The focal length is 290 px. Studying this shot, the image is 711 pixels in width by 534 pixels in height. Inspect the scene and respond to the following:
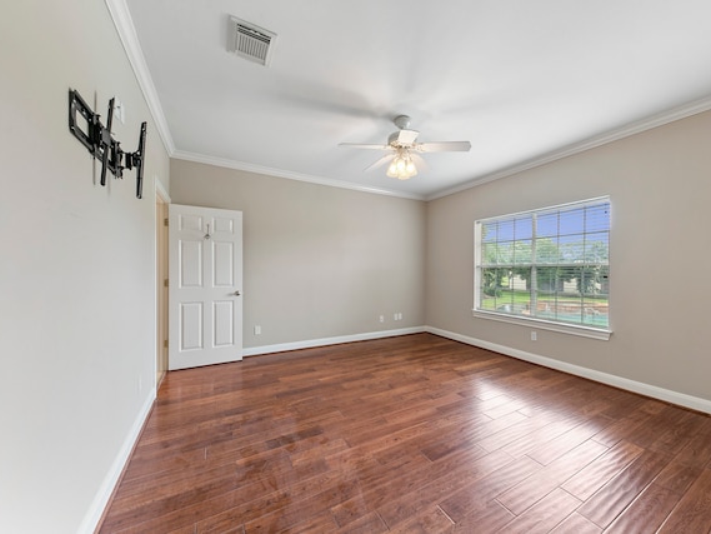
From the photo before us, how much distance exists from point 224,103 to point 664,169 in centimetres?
408

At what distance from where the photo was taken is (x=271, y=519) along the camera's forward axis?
148cm

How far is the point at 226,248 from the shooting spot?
12.8 feet

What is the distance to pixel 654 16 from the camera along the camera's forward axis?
61.4 inches

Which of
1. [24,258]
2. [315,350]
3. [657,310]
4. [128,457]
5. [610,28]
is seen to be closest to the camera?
[24,258]

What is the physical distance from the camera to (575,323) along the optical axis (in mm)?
3295

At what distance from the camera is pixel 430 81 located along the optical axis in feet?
7.23

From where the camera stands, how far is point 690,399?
2383mm

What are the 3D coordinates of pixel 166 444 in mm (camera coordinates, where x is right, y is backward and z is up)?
(-1314, -2135, -1248)

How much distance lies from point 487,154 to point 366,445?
134 inches

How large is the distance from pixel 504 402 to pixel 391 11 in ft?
10.3

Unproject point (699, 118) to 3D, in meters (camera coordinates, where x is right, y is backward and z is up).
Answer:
(3.00, -2.34, 1.29)

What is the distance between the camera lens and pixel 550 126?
282 centimetres

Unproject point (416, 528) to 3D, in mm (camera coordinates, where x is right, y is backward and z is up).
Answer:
(304, -1393, -1265)

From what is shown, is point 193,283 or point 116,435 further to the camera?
point 193,283

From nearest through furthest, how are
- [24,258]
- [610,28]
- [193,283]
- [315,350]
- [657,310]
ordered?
[24,258] < [610,28] < [657,310] < [193,283] < [315,350]

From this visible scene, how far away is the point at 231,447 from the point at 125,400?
2.45ft

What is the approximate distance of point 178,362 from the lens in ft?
11.9

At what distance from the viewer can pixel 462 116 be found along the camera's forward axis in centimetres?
269

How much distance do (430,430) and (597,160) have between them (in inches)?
131

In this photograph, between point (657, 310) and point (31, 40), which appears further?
point (657, 310)

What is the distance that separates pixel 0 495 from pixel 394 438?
1.89m

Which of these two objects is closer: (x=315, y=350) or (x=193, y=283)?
(x=193, y=283)
